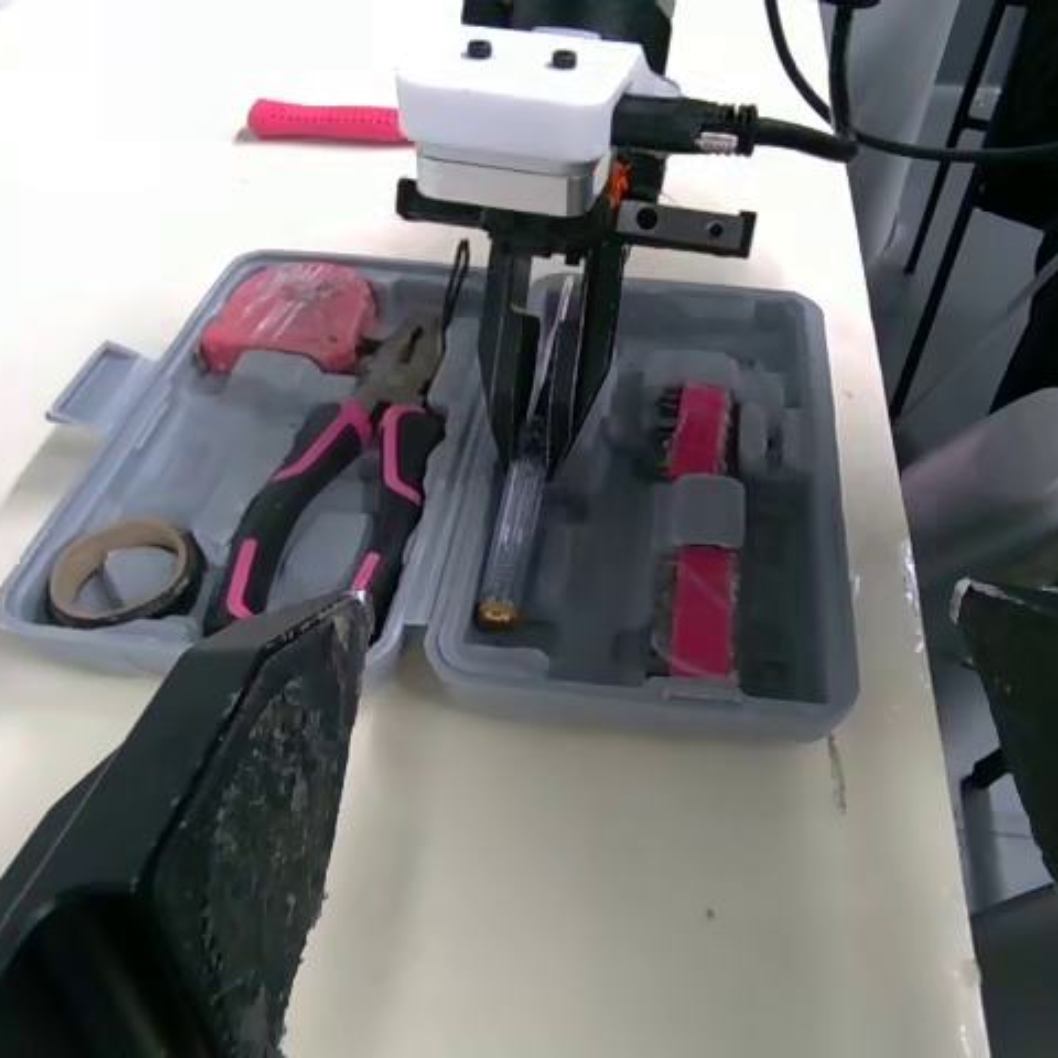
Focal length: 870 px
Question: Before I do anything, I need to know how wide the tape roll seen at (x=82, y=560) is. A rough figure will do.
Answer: around 44 mm

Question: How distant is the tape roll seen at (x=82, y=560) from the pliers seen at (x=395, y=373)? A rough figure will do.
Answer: around 116 mm

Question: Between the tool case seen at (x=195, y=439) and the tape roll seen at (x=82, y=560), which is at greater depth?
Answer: the tool case

